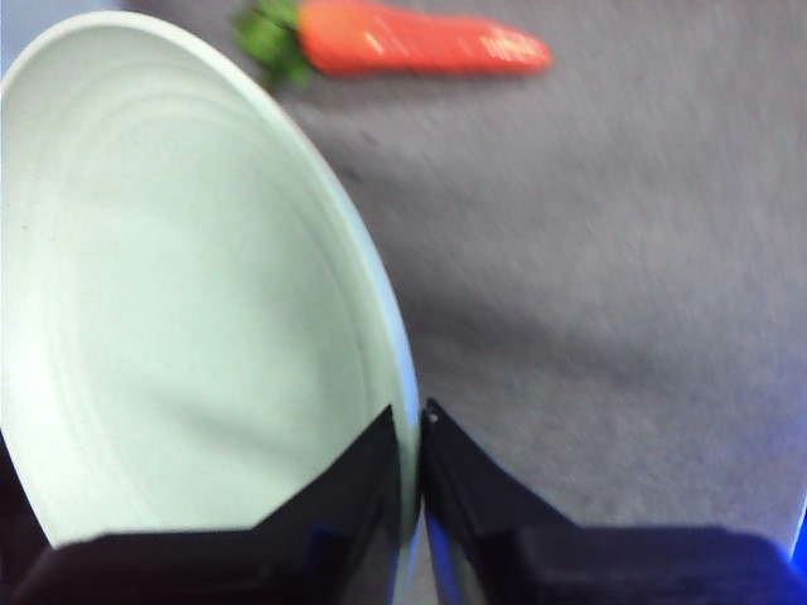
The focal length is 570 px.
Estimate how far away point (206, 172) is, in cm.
15.1
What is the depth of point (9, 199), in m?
0.187
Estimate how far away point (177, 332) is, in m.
0.175
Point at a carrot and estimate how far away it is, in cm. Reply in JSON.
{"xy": [334, 37], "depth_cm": 31.6}
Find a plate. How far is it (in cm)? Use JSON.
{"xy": [206, 339], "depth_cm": 16.8}
